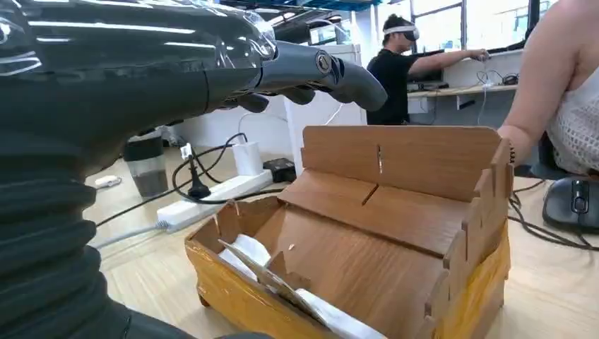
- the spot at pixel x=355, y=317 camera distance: 19.4 centimeters
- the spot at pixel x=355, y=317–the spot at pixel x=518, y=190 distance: 33.2 centimeters
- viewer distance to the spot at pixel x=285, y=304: 16.9 centimeters
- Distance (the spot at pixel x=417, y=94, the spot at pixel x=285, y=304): 197.3 centimeters
